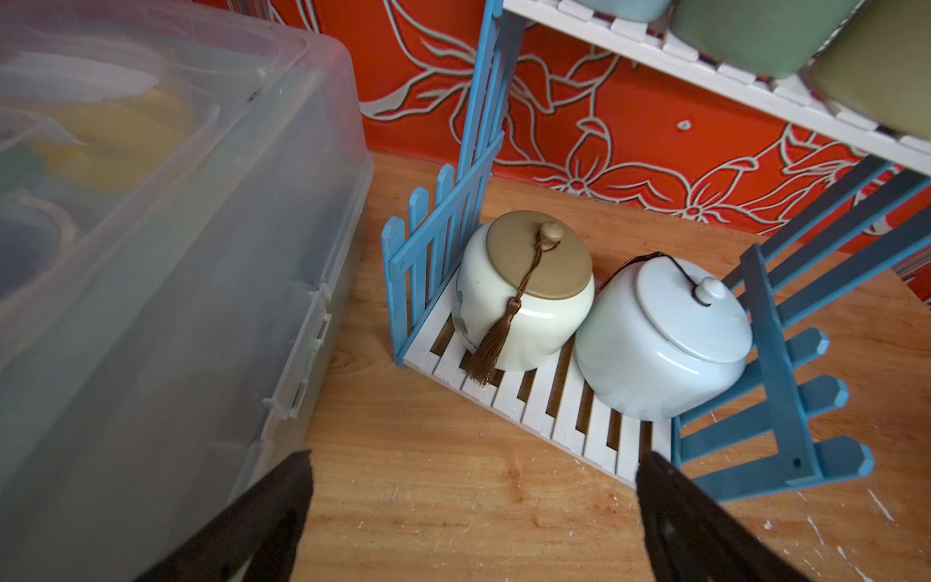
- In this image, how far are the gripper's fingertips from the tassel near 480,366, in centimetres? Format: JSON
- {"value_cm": 20.6}
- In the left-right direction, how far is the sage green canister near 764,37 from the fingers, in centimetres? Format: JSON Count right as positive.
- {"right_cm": 14.9}
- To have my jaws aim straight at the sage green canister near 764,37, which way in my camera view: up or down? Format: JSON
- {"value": "up"}
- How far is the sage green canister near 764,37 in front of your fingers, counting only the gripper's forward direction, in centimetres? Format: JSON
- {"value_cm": 13.7}
